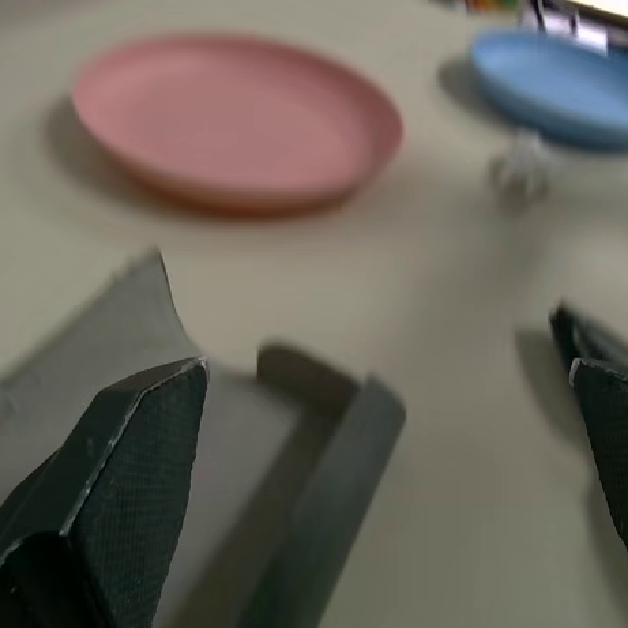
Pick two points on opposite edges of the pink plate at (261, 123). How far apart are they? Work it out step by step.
Real span ≈ 17.9 cm
Edge pixels: (83, 123), (401, 123)
Span in pixels = 401 - 83 = 318 px
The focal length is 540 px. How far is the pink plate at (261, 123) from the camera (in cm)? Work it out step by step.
Depth = focal length * real span / span in pixels = 540 * 17.9 / 318 = 30.4 cm
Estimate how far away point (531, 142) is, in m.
0.344
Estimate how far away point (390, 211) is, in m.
0.298
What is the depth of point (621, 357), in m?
0.226
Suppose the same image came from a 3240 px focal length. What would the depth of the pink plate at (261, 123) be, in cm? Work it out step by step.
Depth = focal length * real span / span in pixels = 3240 * 17.9 / 318 = 182.4 cm
